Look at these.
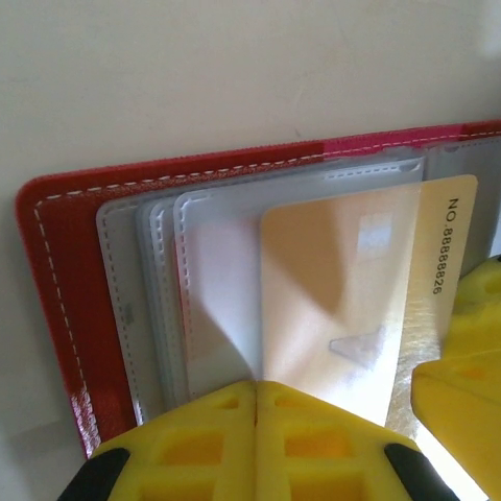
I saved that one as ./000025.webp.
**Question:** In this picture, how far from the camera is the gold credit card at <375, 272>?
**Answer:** 0.095 meters

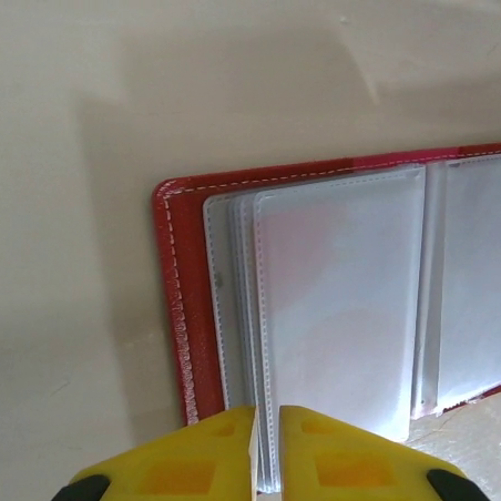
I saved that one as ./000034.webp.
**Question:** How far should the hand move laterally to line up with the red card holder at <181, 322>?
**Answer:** 0.022 meters to the left

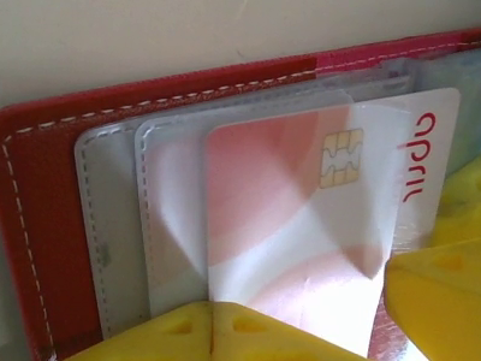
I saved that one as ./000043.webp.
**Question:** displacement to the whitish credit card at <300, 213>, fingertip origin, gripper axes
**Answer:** 0.017 meters to the right, 0.022 meters up, 0.008 meters forward

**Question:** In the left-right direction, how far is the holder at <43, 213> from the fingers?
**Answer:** 0.026 meters to the left

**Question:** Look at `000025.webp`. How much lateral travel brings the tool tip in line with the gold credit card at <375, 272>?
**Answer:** 0.027 meters to the right

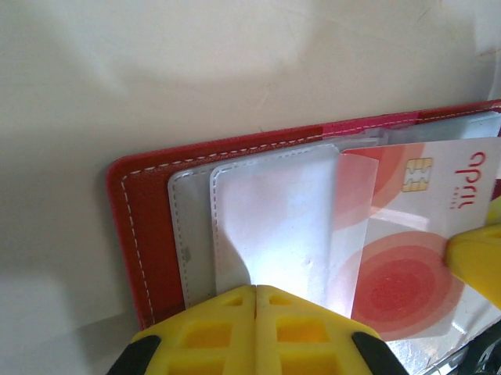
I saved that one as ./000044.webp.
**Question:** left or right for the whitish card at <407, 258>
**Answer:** right

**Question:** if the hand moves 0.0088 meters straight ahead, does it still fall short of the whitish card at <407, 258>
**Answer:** yes

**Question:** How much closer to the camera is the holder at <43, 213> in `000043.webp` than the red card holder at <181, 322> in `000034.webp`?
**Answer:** 0.040 meters

